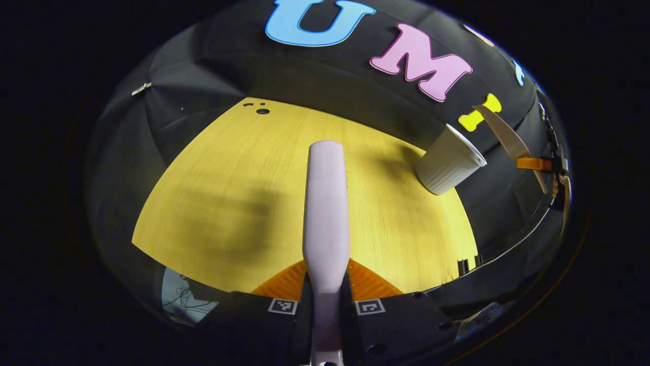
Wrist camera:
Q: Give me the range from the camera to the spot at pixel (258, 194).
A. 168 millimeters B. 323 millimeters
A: B
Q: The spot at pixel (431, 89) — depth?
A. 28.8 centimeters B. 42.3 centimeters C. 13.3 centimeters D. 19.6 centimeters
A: B
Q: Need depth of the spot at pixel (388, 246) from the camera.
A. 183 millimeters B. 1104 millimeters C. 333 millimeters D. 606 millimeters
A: C
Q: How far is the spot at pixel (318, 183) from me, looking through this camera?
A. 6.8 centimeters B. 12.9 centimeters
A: B
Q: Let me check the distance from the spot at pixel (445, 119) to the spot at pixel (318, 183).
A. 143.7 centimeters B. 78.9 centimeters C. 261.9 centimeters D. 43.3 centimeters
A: B
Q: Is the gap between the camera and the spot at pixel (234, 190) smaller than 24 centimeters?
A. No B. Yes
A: A
